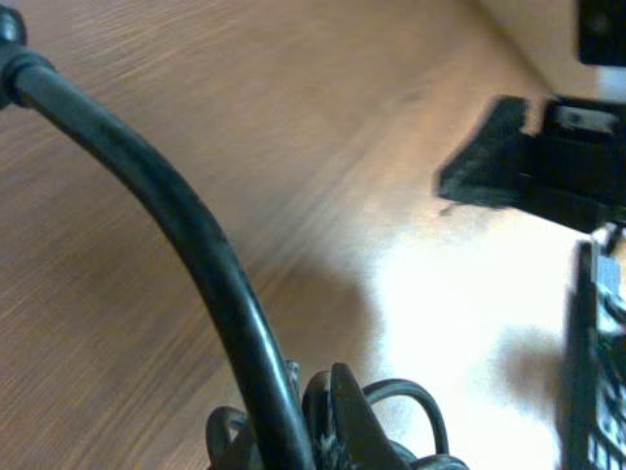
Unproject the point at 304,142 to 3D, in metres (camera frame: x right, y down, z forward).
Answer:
(-0.007, -0.080, 0.369)

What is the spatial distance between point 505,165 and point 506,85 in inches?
20.77

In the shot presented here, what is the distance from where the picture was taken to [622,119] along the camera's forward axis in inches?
8.19

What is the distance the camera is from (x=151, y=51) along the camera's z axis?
32.1cm

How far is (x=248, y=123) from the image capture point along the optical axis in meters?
0.343

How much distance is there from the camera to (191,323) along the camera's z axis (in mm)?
253

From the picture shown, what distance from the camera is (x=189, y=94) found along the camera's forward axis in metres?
0.323

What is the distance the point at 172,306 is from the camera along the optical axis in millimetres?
252

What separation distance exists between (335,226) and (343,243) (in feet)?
0.051

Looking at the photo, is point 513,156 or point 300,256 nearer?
point 513,156

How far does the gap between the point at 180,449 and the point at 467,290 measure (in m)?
0.292

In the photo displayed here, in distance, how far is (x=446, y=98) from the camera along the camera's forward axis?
21.49 inches

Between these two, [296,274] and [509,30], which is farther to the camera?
[509,30]

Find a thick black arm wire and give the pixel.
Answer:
(166, 223)

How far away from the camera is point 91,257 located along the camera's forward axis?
0.784ft

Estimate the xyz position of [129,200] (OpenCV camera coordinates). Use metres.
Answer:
(-0.113, -0.021, 0.264)

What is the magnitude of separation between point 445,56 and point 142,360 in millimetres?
562

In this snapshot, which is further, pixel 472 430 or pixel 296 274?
pixel 472 430
